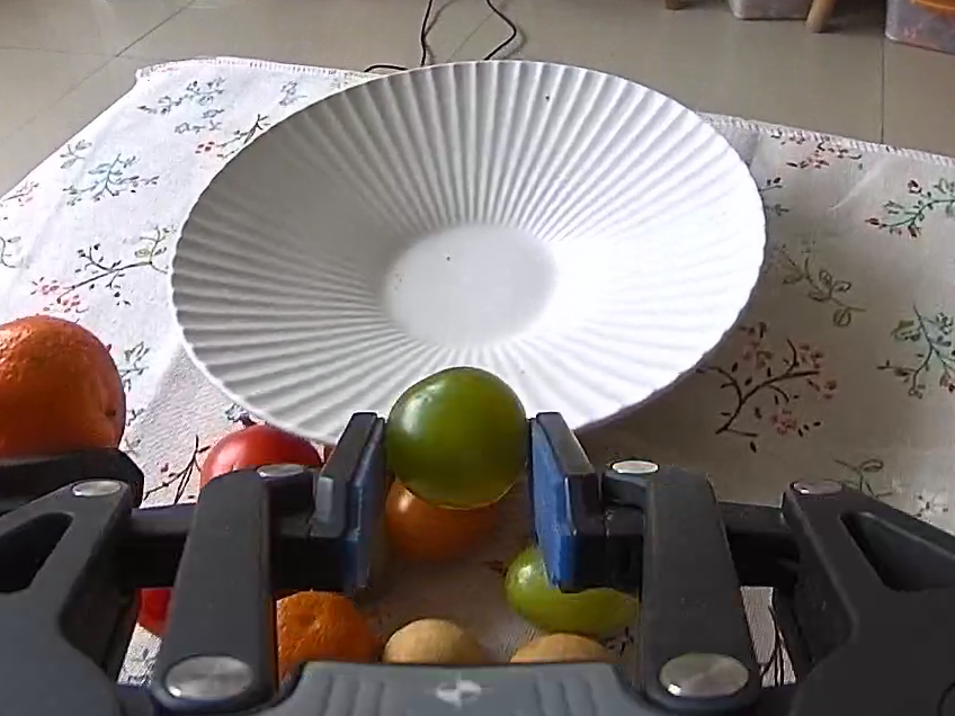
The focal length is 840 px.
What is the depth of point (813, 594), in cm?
7.3
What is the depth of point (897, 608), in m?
0.060
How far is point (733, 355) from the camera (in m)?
0.269
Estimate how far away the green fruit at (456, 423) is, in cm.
14.4
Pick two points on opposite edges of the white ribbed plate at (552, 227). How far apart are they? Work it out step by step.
Physical size: about 19.9 cm
Opposite edges: (173, 263), (764, 232)
Size in pixels = sqrt((764 - 173)^2 + (263 - 232)^2) = 592 px
